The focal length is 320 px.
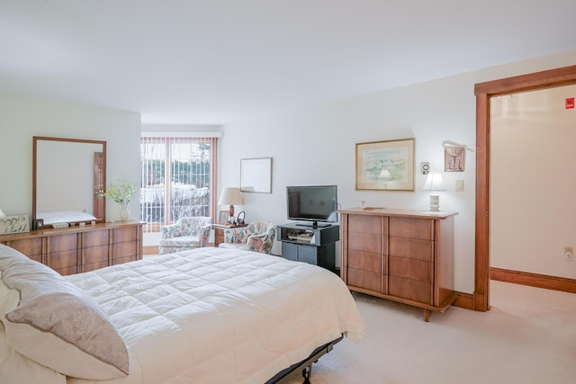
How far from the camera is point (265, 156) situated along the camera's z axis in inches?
218

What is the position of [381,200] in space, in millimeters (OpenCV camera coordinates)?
(1184, 114, 4062)

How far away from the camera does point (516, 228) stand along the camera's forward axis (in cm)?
436

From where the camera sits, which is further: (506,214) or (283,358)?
(506,214)

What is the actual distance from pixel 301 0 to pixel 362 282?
9.29ft

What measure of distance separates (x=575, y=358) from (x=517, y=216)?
233 centimetres

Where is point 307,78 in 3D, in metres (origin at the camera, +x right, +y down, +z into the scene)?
(0.22, -1.27, 3.57)

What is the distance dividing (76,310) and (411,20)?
2.61 meters

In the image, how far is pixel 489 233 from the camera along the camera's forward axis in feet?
10.9

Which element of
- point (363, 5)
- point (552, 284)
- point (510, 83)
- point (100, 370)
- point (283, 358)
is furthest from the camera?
point (552, 284)

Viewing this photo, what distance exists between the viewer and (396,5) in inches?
82.1

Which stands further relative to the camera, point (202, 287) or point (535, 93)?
point (535, 93)

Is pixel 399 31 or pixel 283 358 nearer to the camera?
pixel 283 358

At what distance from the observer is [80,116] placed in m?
4.52

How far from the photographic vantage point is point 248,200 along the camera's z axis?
588 cm

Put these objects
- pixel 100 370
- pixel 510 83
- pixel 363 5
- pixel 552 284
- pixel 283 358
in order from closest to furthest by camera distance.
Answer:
pixel 100 370 < pixel 283 358 < pixel 363 5 < pixel 510 83 < pixel 552 284

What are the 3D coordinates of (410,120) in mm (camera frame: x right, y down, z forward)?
(1462, -846, 3803)

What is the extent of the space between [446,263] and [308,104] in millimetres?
2865

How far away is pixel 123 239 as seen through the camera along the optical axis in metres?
4.49

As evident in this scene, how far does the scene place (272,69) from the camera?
3275 mm

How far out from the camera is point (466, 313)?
329cm

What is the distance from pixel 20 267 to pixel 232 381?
48.6 inches

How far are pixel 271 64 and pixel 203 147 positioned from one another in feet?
11.8
